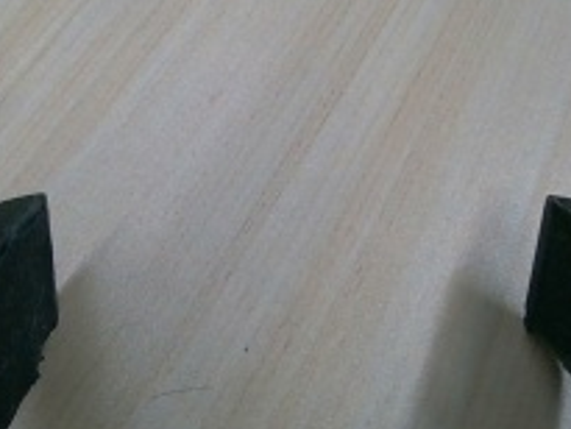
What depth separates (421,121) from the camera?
0.13m

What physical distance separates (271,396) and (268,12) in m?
0.08

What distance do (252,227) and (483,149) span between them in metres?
0.05

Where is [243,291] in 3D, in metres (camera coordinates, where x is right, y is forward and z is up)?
(-0.008, 0.108, -0.013)

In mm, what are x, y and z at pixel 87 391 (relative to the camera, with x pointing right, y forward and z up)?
(-33, 98, -29)

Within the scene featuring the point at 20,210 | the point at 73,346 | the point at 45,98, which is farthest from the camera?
the point at 45,98

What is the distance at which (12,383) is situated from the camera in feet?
0.25

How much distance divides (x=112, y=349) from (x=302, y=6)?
0.09 meters

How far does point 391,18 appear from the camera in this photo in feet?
0.45

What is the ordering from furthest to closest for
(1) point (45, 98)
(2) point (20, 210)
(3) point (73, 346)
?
1. (1) point (45, 98)
2. (3) point (73, 346)
3. (2) point (20, 210)

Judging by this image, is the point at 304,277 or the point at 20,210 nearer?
the point at 20,210

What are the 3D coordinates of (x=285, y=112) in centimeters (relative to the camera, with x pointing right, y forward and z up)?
(0.0, 12.4, 2.1)

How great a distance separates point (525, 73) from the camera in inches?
5.24

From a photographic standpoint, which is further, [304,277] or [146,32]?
[146,32]

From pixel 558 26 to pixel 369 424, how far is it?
0.323 ft

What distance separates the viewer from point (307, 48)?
0.13 m

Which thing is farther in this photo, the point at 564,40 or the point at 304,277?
the point at 564,40

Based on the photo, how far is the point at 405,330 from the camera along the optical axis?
0.351 feet

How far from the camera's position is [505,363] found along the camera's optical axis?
10.6 centimetres

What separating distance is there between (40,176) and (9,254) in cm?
4.5

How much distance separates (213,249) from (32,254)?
0.123ft

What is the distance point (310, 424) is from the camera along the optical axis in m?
0.10

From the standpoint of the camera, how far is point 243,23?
0.13 m
